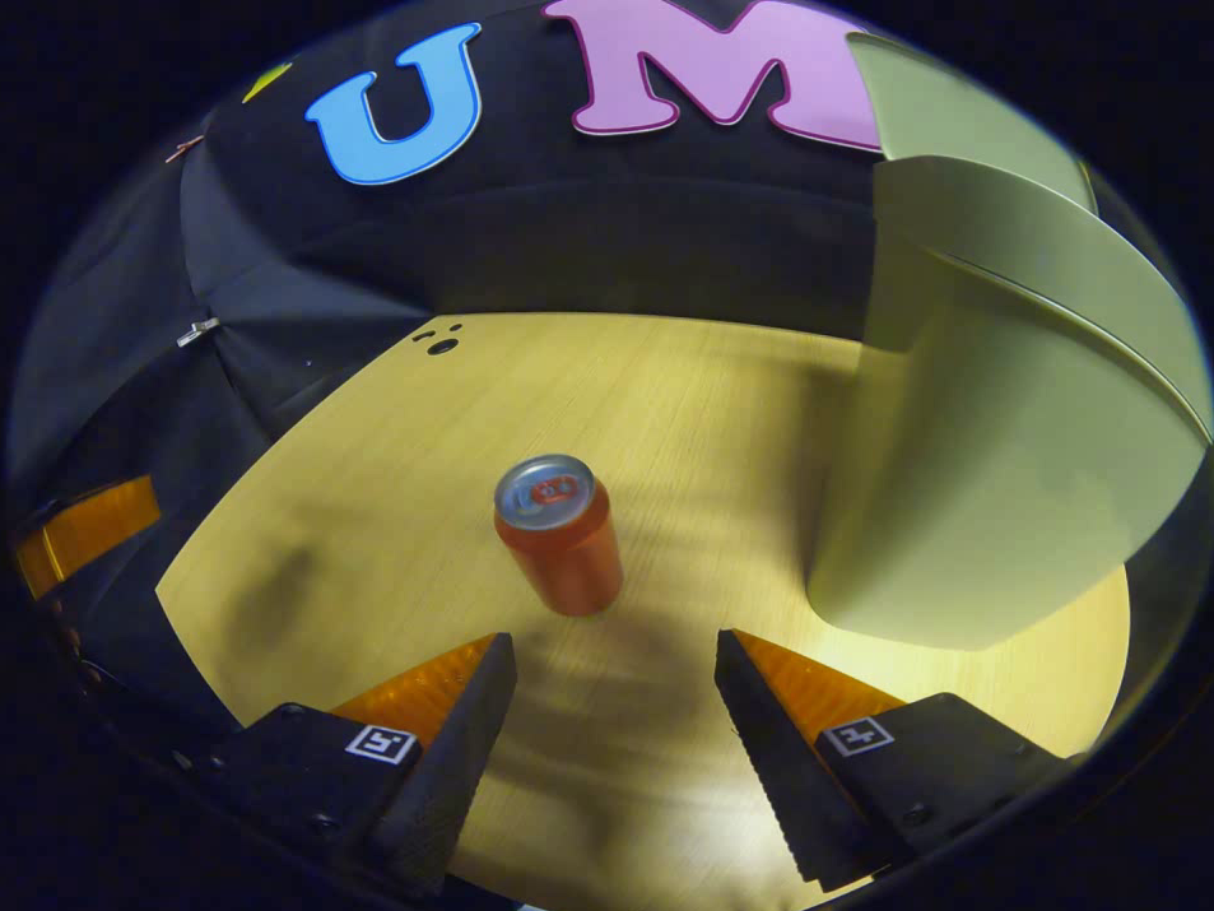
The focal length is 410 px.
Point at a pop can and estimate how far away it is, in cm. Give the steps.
Position in the image: (561, 535)
Opposite edges: (507, 546), (613, 526)
Apparent span = √((613 − 507)² + (546 − 526)²) = 108 px
Actual span ≈ 5.5 cm
Depth = focal length × actual span ÷ apparent span = 410 × 5.5 ÷ 108 = 20.9 cm
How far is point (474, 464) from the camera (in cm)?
40.4
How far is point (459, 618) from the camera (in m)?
0.280
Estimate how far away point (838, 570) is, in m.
0.207
